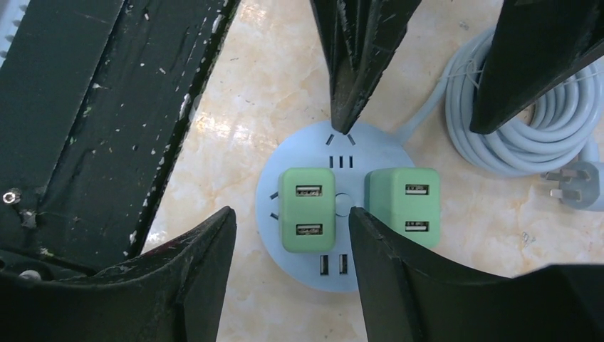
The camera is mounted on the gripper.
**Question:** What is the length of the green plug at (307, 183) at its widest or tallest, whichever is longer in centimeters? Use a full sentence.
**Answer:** The longest measurement of the green plug at (307, 183) is around 3.9 centimetres.

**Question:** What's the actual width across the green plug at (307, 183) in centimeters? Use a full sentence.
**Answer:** The breadth of the green plug at (307, 183) is about 2.6 centimetres.

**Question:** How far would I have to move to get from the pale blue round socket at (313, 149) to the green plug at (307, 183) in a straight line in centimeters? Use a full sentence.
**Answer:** The real-world distance between the pale blue round socket at (313, 149) and the green plug at (307, 183) is approximately 5.2 centimetres.

